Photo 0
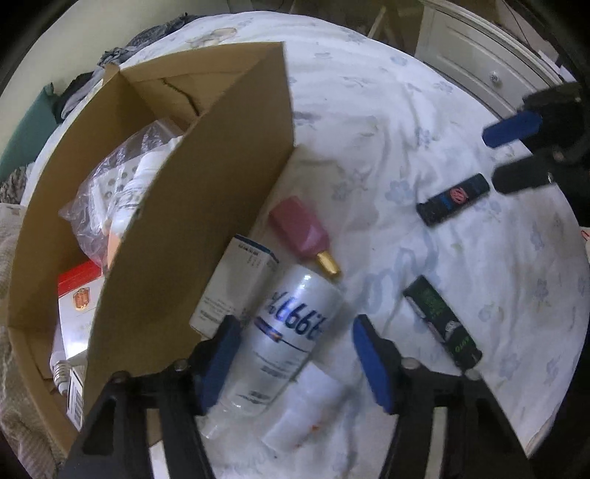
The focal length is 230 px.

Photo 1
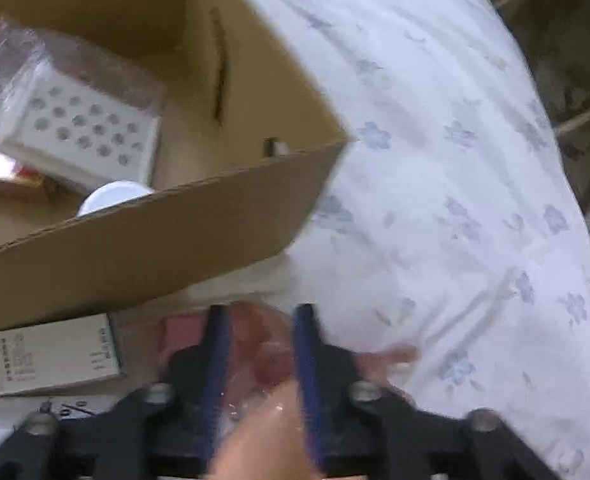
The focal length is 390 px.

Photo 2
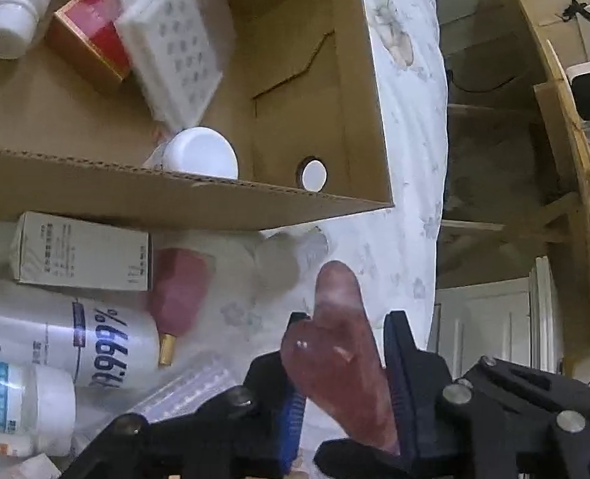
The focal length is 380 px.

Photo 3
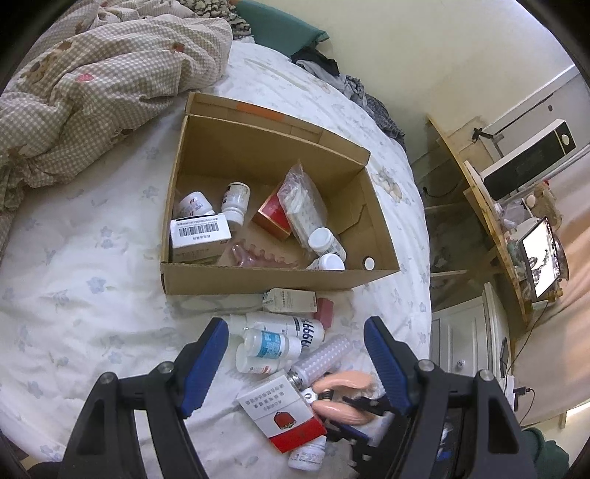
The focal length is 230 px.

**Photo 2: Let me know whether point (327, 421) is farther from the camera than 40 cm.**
nope

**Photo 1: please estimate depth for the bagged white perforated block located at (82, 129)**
Depth: 17.6 cm.

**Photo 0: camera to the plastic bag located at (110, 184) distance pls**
12.6 cm or so.

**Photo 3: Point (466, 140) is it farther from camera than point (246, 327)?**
yep

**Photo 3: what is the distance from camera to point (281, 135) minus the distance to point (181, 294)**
By about 3.7 cm.

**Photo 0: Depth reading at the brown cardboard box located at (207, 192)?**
That's 10.5 cm.

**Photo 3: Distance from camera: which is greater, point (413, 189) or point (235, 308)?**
Point (413, 189) is the farther one.

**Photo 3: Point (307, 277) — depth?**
It's roughly 22.5 cm from the lens.

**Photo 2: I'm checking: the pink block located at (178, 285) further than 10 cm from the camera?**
yep

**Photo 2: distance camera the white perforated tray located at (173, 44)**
Approximately 17.1 cm.

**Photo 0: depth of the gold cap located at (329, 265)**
The camera is 13.1 cm from the gold cap located at (329, 265).

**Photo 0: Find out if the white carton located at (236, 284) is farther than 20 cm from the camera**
nope

